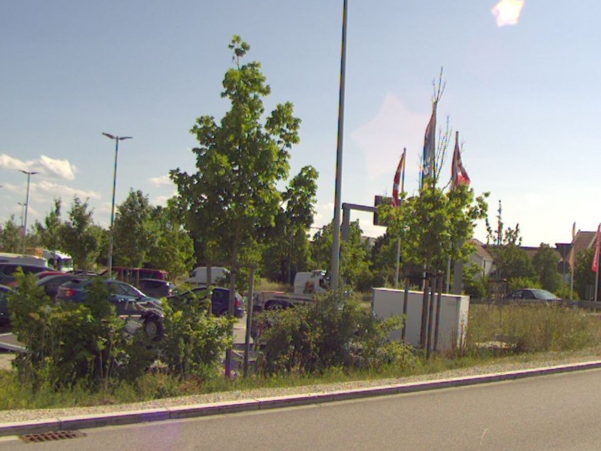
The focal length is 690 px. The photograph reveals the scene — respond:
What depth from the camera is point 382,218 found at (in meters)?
14.3

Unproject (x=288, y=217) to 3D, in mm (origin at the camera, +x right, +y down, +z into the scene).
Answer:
(-207, -126, 11962)

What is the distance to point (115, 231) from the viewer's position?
3120 cm

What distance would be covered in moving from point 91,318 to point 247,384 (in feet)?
7.86

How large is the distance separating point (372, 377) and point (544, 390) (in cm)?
217

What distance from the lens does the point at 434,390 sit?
8350 mm

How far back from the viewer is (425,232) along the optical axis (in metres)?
13.3

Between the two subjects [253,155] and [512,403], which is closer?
[512,403]

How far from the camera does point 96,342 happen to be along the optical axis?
8.11m

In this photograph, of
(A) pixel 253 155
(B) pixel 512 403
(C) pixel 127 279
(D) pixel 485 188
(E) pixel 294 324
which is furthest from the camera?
(C) pixel 127 279

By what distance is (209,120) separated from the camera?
1198 centimetres

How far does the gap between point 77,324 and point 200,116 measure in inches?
169

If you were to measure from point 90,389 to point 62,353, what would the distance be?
1.31m

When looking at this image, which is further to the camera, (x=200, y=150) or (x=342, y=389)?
(x=200, y=150)

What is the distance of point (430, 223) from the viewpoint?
42.7 ft

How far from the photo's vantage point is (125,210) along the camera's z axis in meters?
30.5

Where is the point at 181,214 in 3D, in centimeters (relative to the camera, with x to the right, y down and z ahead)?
(-191, -17, 1097)

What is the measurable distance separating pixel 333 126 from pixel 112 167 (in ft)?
73.6

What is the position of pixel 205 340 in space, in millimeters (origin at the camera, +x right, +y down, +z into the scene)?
(-1393, 1601, 9849)

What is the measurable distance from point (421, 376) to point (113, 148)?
27.3m

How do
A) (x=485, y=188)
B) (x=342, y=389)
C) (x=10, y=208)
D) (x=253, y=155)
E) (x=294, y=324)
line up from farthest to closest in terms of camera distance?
1. (x=10, y=208)
2. (x=485, y=188)
3. (x=294, y=324)
4. (x=253, y=155)
5. (x=342, y=389)

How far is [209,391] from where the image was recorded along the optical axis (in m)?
7.59

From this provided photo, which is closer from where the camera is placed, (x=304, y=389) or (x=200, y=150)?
(x=304, y=389)
